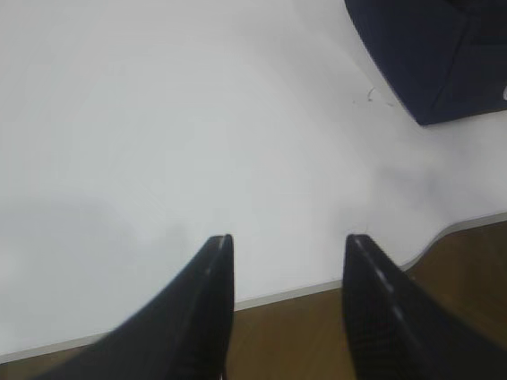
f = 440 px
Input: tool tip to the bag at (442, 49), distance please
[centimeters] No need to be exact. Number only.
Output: 28
